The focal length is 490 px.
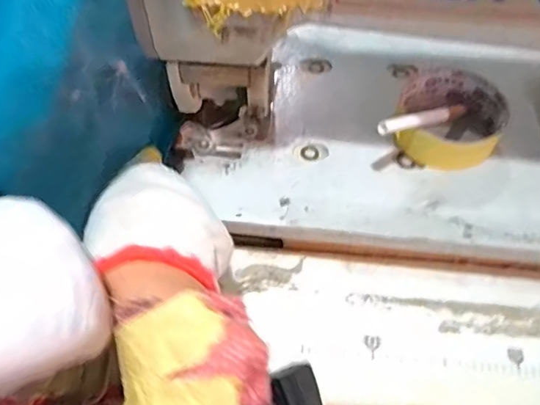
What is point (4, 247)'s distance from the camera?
0.199 metres

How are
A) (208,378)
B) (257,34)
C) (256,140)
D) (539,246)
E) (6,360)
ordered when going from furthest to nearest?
(256,140) > (539,246) > (257,34) > (208,378) > (6,360)

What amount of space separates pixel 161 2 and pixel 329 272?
9.12 inches

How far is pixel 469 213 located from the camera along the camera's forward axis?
0.361 meters

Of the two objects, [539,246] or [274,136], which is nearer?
[539,246]

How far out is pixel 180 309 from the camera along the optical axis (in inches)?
8.43

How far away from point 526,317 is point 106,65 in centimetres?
38.1

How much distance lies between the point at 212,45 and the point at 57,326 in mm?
196

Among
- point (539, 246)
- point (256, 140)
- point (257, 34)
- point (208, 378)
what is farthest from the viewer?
point (256, 140)

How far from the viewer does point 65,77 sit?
0.384m

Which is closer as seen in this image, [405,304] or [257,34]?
[257,34]

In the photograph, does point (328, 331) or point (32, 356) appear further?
point (328, 331)

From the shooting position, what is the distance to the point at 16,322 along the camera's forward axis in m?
0.183

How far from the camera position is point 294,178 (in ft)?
1.237

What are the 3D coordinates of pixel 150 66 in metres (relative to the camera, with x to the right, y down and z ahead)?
(-0.101, -0.115, 0.406)

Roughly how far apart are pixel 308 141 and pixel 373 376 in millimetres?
183

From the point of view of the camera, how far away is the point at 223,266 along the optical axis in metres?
0.300

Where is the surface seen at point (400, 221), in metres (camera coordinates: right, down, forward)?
(0.094, 0.014, 0.360)

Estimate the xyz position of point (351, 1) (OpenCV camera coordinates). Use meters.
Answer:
(0.045, -0.110, 0.272)

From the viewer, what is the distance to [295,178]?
0.377 metres

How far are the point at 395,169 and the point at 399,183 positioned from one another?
0.042 ft

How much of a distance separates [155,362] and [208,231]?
91 millimetres

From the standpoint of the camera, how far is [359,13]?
0.912 feet
